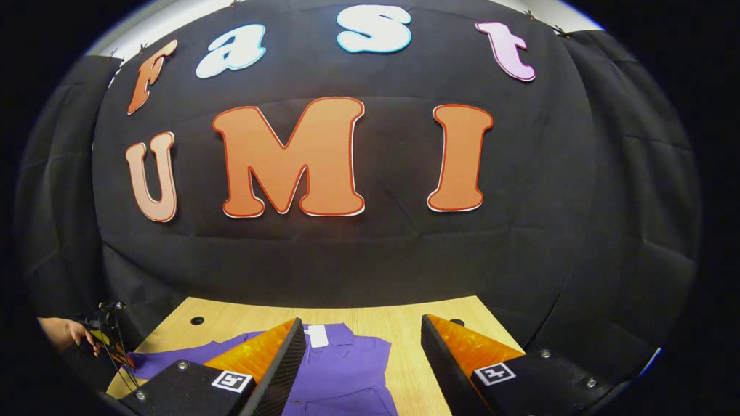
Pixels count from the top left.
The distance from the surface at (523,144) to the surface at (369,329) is 725 mm.
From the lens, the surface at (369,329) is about 583 mm away.
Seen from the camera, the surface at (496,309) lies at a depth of 725 mm.
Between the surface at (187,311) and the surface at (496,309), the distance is 1156 mm.
